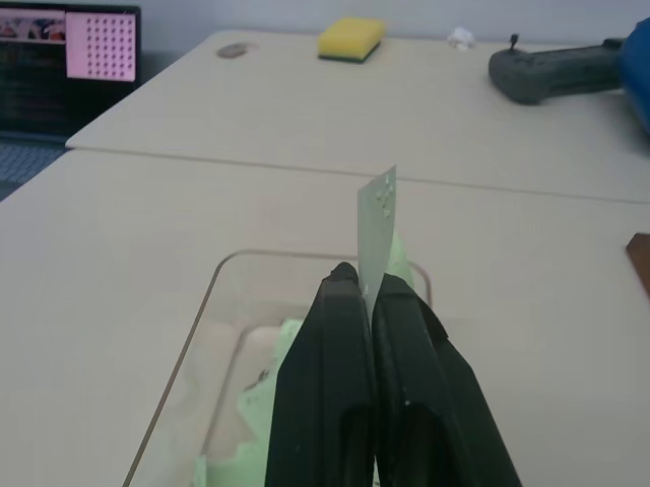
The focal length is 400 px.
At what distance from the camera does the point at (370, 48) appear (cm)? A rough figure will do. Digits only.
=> 59
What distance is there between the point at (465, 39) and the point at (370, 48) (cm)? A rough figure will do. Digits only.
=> 15
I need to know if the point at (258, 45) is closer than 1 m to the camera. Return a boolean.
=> true
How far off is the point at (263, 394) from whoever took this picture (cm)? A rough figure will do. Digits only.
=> 20
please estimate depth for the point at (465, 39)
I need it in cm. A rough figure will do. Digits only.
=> 61
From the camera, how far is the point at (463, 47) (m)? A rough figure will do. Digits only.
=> 0.61
